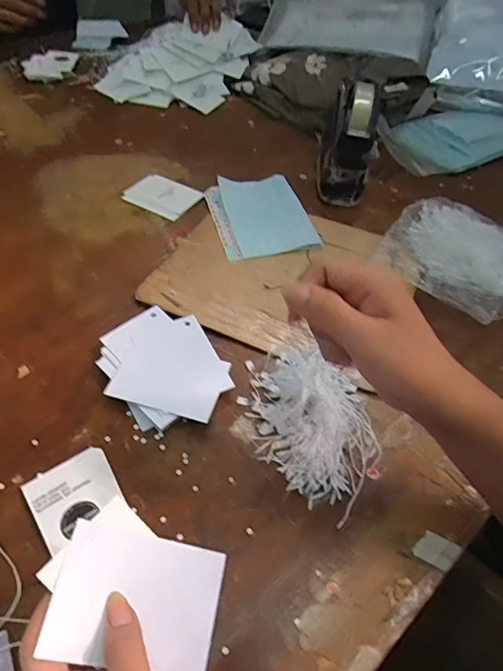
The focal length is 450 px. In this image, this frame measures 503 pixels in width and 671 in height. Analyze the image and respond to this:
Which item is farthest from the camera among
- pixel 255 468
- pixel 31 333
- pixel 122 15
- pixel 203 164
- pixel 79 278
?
pixel 122 15

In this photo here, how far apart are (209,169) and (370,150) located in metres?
0.25

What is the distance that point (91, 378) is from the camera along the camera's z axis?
1.436ft

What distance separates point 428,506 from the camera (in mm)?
372

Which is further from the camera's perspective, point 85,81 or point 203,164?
point 85,81

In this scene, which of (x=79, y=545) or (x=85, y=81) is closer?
(x=79, y=545)

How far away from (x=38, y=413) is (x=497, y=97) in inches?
37.49

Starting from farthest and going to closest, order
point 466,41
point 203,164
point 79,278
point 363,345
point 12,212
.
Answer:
point 466,41 > point 203,164 > point 12,212 > point 79,278 > point 363,345

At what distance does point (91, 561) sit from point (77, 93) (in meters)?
0.82

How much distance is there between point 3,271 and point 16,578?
13.44 inches

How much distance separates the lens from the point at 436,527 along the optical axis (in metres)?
0.36

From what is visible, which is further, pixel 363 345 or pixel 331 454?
pixel 331 454

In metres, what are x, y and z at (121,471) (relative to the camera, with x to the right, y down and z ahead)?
(-0.110, 0.115, 0.379)

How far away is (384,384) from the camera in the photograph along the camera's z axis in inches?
10.48

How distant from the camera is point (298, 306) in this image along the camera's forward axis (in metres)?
0.27

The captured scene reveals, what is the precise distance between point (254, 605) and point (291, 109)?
767mm

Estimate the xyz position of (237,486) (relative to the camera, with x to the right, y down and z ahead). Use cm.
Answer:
(-1.1, 12.6, 37.5)

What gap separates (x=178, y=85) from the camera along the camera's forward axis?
83.1 centimetres

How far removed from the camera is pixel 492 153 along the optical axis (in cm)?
74.1

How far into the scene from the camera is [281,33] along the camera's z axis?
93.9 cm

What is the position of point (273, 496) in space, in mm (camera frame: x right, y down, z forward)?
(18, 133, 370)

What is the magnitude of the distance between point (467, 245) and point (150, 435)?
44.0 centimetres

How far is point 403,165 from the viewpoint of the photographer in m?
0.69
